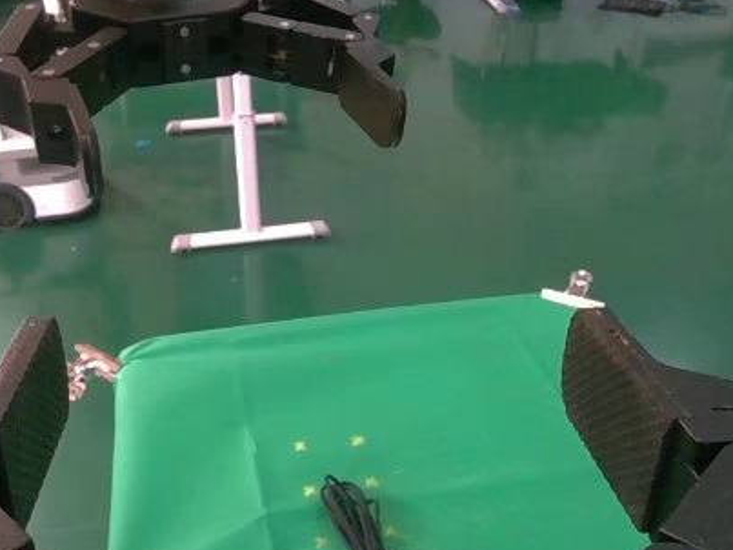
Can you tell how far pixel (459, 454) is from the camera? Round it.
80 centimetres.
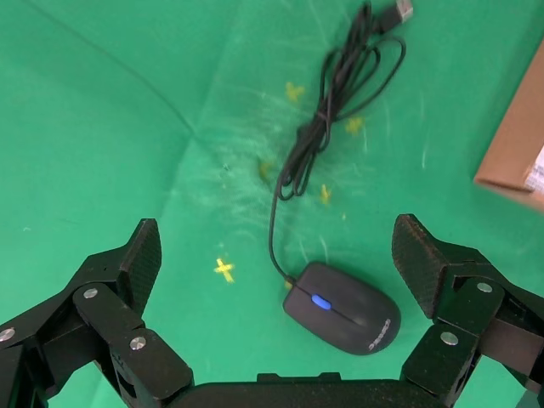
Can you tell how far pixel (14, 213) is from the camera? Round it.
23 centimetres.
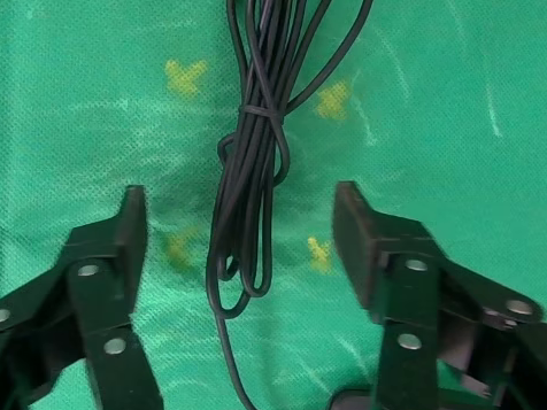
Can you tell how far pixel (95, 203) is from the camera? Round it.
16 centimetres.
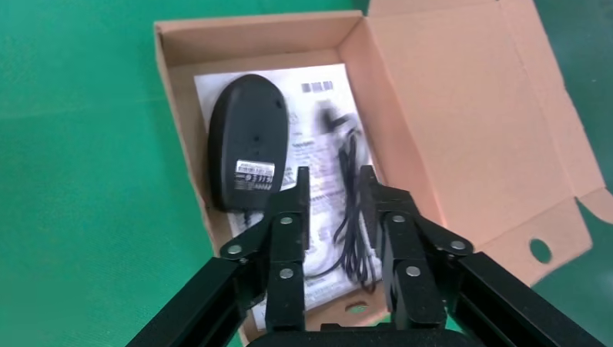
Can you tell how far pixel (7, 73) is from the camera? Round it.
23 centimetres.
